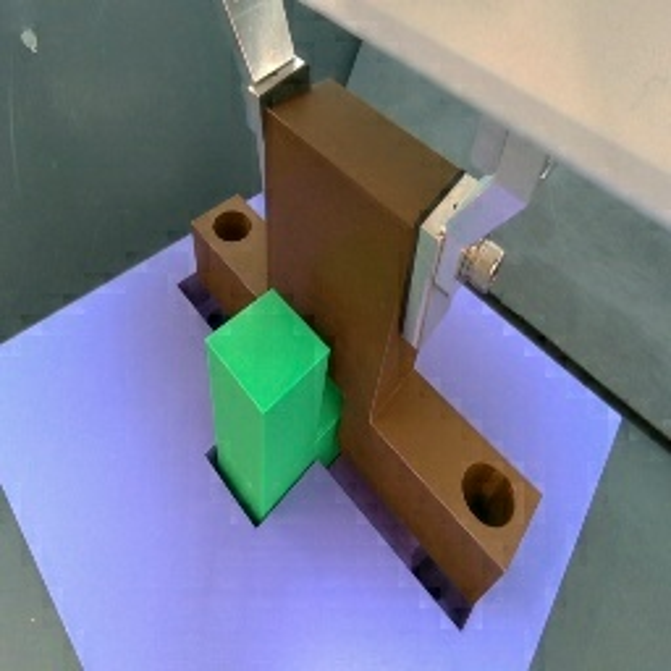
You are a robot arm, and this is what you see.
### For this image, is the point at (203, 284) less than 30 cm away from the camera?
yes

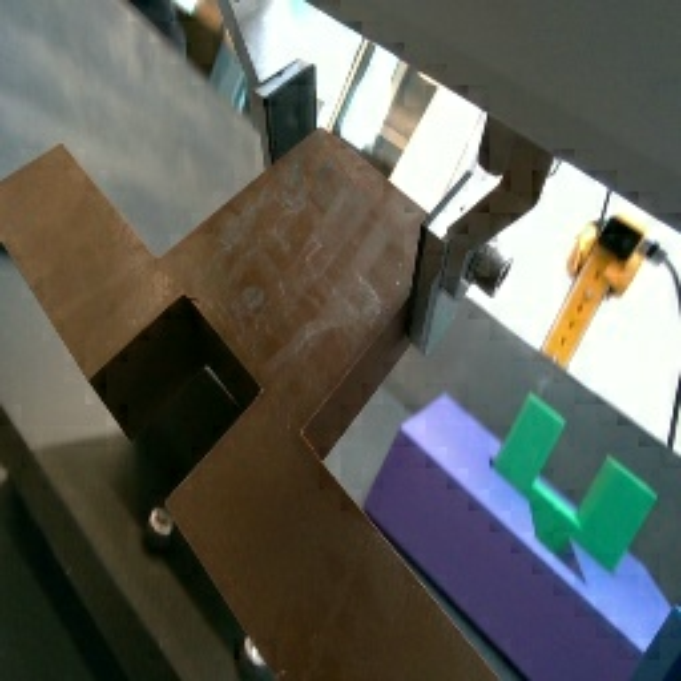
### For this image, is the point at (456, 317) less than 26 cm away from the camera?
no

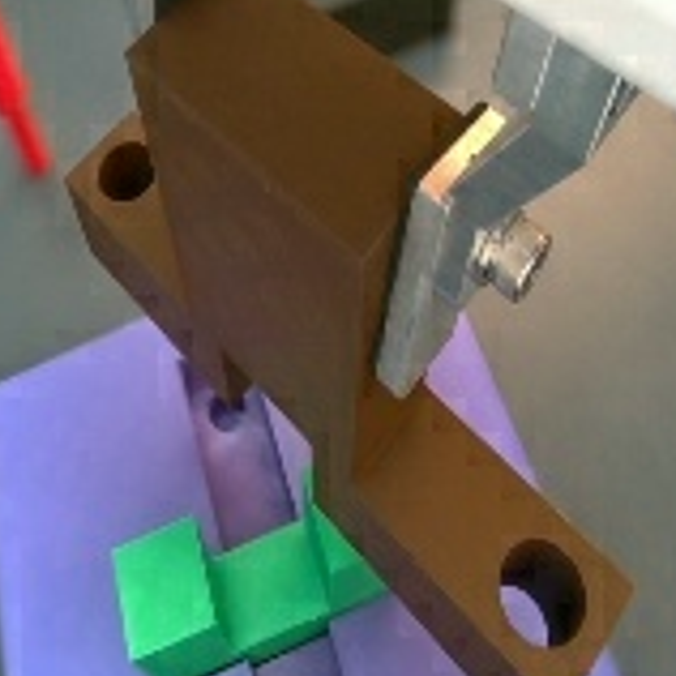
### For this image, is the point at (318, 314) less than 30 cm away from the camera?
yes

